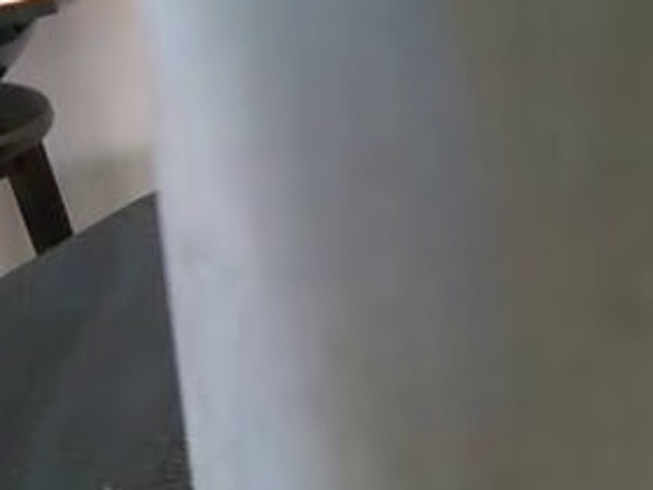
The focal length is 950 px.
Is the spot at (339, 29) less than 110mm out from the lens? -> Yep.
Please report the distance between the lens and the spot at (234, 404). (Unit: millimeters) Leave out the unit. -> 62
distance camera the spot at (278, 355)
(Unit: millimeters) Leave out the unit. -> 59
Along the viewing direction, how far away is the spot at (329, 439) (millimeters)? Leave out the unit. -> 59
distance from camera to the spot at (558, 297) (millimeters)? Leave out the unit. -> 52
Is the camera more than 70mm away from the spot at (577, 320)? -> Nope.
